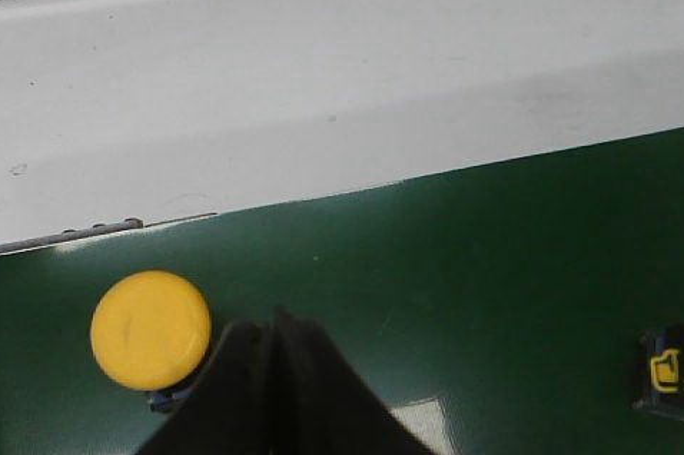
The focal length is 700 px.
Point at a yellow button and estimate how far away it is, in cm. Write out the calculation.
Pixel: (150, 319)
Edges: (131, 387), (170, 272)
Apparent size = √((170 − 131)² + (387 − 272)²) = 121 px
Actual size ≈ 4.4 cm
Distance from the camera = focal length × actual size ÷ apparent size = 700 × 4.4 ÷ 121 = 25.5 cm
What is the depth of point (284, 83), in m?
0.415
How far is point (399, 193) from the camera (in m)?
0.314
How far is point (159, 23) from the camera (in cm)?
43.2
